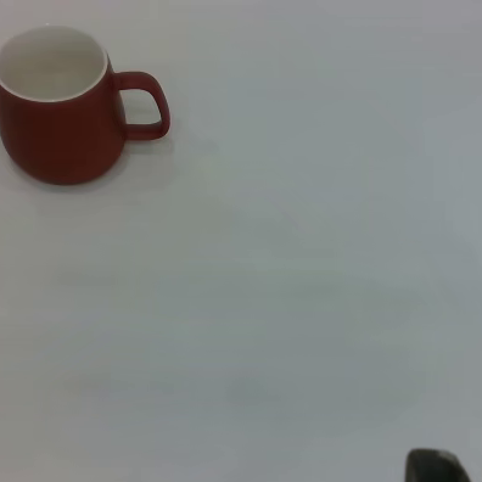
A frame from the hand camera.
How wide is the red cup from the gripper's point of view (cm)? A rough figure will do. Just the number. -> 10
